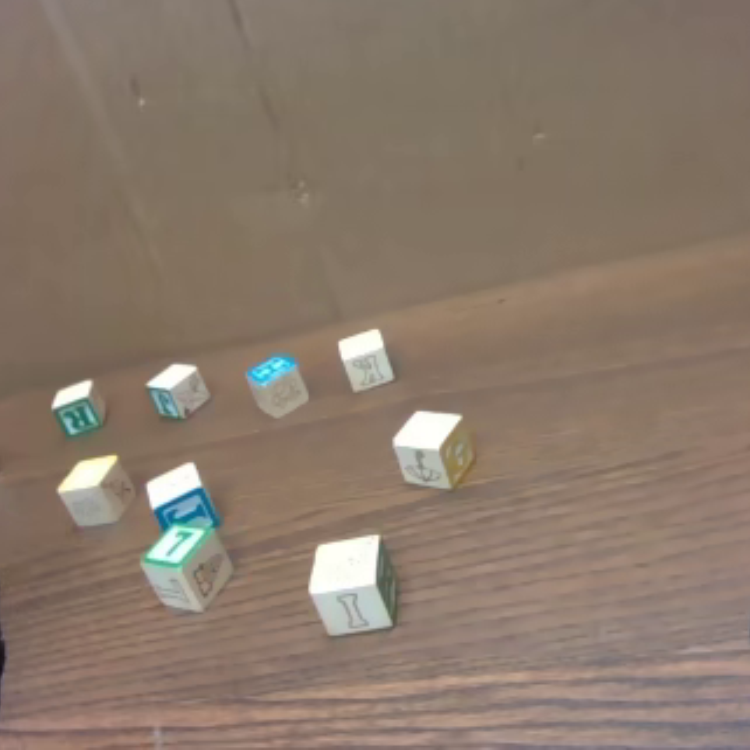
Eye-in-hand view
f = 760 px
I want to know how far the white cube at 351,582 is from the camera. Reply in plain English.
The depth of the white cube at 351,582 is 326 mm.
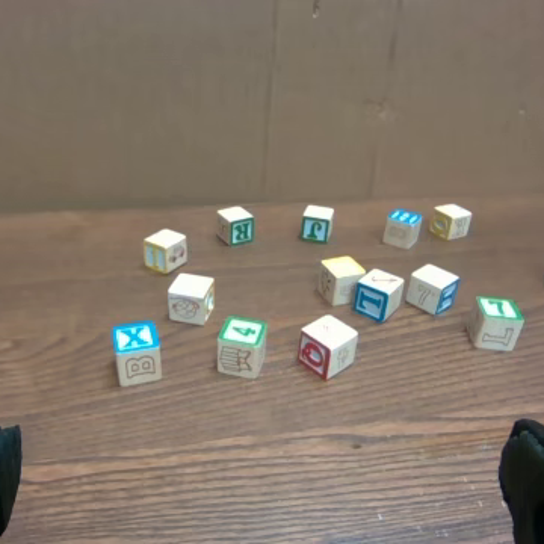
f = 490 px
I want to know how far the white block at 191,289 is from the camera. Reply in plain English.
The depth of the white block at 191,289 is 400 mm.
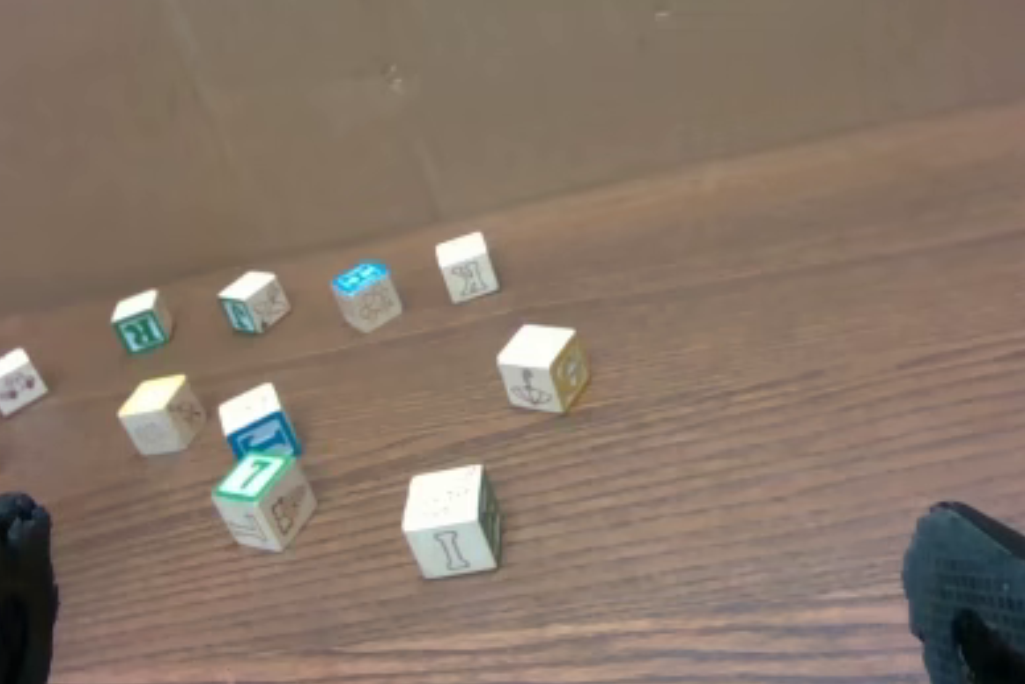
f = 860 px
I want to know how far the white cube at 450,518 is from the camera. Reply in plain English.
The depth of the white cube at 450,518 is 325 mm.
